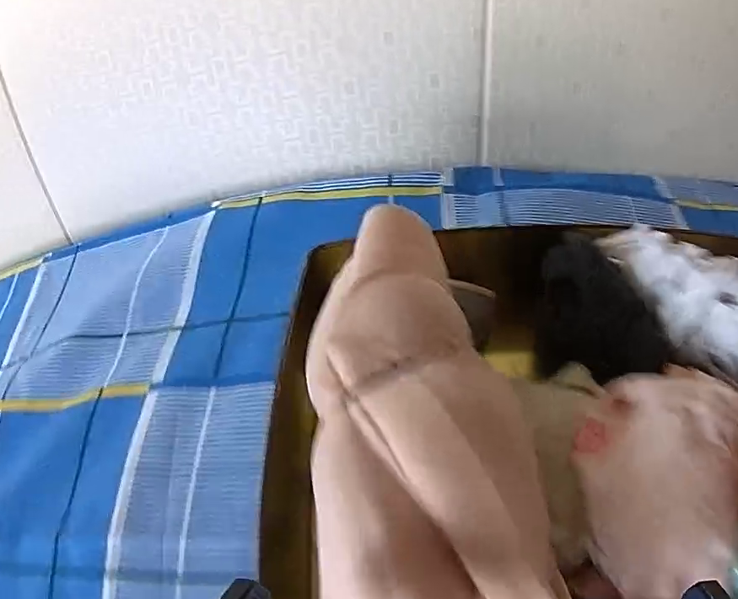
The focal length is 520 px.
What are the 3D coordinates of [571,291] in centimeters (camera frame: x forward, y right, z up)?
(21.8, 8.8, 0.6)

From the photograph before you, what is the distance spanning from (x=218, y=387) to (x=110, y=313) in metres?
0.128

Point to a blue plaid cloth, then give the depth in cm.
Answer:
(56,387), 29.8 cm

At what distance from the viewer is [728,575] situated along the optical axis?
119 mm

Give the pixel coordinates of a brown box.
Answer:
(293, 437)

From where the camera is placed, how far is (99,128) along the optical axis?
1.245ft

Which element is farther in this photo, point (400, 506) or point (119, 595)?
point (119, 595)

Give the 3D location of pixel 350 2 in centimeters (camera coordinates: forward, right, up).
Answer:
(32.8, -2.4, 21.3)

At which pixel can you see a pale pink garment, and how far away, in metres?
[681, 471], 0.144 metres

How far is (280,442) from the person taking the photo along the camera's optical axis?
0.194m

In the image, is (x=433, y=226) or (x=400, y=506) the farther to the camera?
(x=433, y=226)

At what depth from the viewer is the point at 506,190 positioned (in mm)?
383

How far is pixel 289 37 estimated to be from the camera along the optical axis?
345 millimetres

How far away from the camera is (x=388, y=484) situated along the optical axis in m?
0.133

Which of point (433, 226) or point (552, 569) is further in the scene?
point (433, 226)

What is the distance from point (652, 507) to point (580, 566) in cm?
3.2

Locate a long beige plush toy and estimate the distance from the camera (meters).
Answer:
(411, 437), 0.136 meters

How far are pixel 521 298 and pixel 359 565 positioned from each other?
18.3 centimetres

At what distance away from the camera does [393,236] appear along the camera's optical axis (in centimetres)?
20.5

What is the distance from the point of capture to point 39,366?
1.040ft

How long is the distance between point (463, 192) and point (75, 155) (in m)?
0.331
